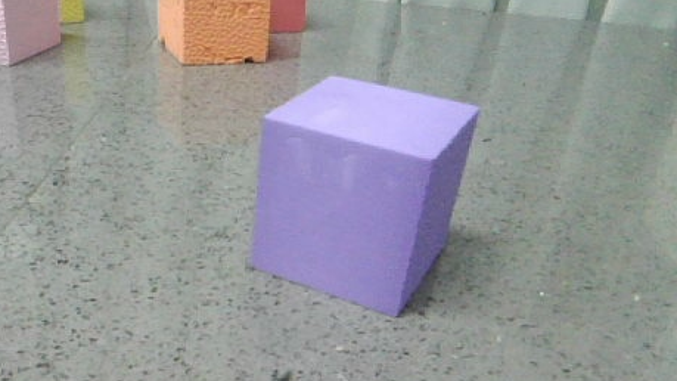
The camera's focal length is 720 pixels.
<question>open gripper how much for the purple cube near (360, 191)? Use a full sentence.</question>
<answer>The physical width of the purple cube near (360, 191) comes out to 7.5 centimetres.</answer>
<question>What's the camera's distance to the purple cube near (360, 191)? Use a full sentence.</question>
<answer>From the viewpoint of this photo, the purple cube near (360, 191) is 23.8 centimetres away.</answer>
